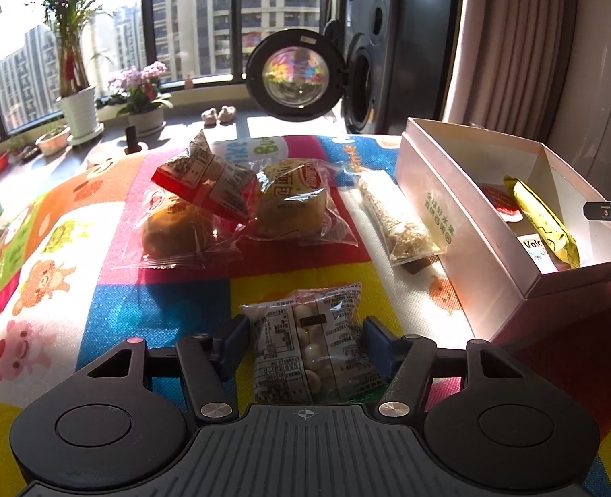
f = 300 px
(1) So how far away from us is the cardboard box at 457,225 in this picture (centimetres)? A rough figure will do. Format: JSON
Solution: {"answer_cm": 18}
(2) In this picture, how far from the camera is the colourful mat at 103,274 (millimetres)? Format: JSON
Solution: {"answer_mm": 179}
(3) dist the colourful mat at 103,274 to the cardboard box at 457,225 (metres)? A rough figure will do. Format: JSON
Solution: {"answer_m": 0.25}
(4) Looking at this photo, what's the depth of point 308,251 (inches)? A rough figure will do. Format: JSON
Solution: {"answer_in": 8}
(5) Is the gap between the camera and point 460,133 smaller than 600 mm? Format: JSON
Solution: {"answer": true}
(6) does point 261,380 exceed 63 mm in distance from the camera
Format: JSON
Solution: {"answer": true}
